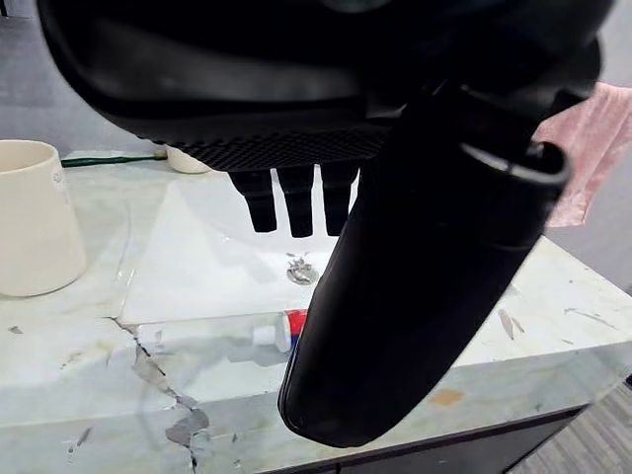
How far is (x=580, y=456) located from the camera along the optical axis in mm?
975

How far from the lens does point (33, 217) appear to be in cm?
22.2

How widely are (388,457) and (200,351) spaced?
0.27 meters

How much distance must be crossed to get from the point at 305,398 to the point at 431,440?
357mm

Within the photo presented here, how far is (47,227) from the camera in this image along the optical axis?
23.4 centimetres

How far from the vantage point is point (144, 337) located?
22.8cm

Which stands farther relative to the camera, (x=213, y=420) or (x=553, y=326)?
(x=553, y=326)

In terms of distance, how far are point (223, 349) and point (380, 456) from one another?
0.783 ft

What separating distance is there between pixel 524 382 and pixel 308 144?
354 millimetres

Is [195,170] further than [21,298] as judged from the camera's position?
Yes

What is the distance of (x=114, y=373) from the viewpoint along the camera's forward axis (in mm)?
203

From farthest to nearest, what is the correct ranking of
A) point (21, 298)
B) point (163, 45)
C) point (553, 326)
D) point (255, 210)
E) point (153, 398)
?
point (553, 326) → point (21, 298) → point (153, 398) → point (255, 210) → point (163, 45)

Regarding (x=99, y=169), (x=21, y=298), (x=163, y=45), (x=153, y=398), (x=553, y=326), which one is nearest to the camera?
(x=163, y=45)

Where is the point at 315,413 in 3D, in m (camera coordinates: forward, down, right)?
(0.072, 0.039, -0.004)

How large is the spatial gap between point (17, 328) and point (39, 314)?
1.6cm

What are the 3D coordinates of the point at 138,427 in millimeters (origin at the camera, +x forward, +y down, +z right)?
(199, 117, -127)

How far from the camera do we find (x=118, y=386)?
0.646 ft

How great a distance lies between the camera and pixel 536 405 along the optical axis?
0.36m

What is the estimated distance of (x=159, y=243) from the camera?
33.1cm

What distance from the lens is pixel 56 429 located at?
18.0 centimetres

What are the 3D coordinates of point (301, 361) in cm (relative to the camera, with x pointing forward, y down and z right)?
(7.0, 2.6, -0.7)

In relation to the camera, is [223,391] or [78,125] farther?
[78,125]

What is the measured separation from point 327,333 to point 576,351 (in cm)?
34.8
